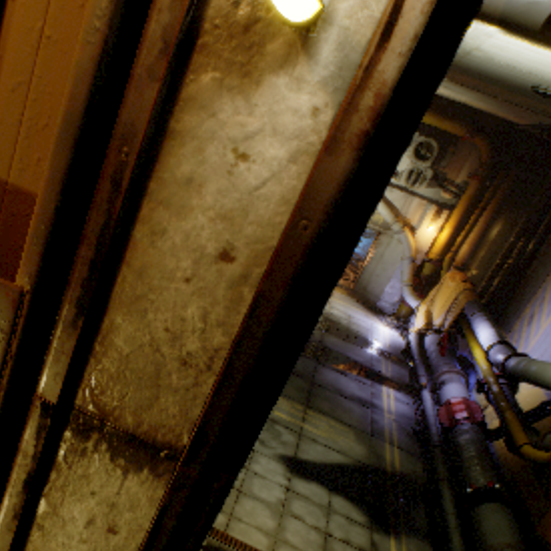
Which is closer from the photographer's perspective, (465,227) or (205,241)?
(205,241)

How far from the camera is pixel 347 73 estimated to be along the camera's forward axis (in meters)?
1.66

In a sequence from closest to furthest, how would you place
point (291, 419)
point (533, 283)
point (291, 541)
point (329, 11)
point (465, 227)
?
point (329, 11), point (291, 541), point (291, 419), point (533, 283), point (465, 227)

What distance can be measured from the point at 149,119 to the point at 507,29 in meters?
5.62

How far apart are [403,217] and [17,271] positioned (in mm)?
23715

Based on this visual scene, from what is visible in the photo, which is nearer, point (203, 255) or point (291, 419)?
point (203, 255)

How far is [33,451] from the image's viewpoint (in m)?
1.90

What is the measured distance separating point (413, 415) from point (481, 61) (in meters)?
7.86

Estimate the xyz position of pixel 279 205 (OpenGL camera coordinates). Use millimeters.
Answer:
(-7, 166, -1729)

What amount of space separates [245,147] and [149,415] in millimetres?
810

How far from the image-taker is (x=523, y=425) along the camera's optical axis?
1374 centimetres

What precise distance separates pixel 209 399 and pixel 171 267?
0.39 m

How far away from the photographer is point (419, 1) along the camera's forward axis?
5.12 ft

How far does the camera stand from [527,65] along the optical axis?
1208cm

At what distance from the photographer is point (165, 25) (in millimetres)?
1620

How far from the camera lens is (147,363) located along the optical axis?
1855mm

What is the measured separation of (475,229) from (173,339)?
77.4 ft

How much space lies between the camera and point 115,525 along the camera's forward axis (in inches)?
78.1

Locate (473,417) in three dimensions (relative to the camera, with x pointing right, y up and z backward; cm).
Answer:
(440, -339, -1572)

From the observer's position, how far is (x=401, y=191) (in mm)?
25001

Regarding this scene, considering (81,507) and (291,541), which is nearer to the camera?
(81,507)

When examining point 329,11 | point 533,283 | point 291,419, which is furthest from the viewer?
point 533,283

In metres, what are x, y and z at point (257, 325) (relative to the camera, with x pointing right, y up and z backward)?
(-0.06, -0.14, -1.73)
